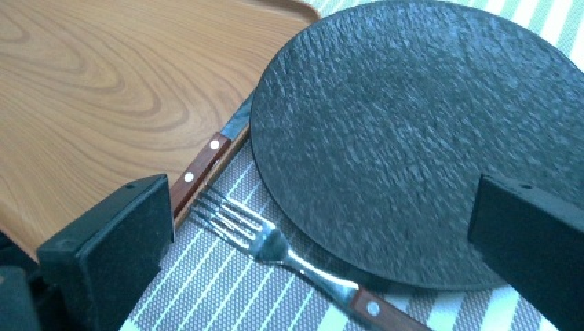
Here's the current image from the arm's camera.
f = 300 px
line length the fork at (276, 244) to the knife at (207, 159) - 0.072 m
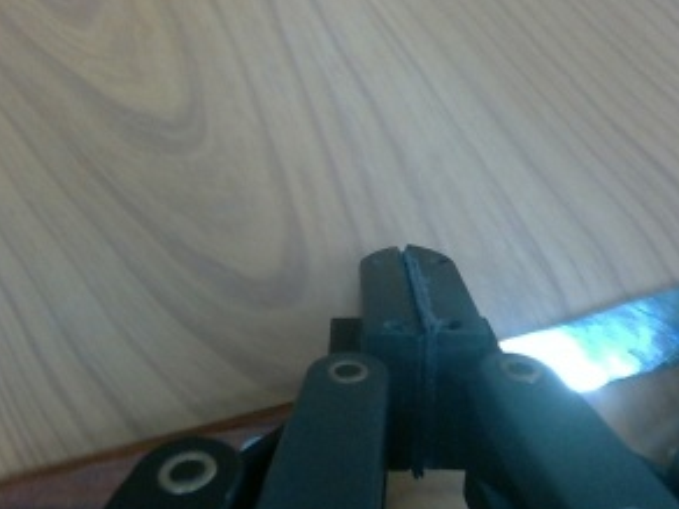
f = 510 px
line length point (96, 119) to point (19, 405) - 0.071 m
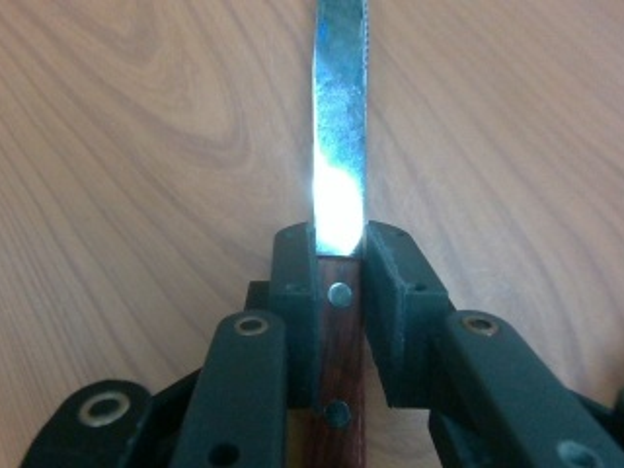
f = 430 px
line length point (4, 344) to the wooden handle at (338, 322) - 0.099 m
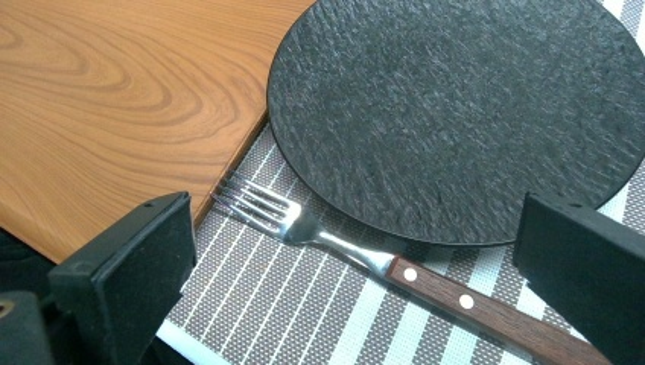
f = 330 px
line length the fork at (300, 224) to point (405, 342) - 0.081 m
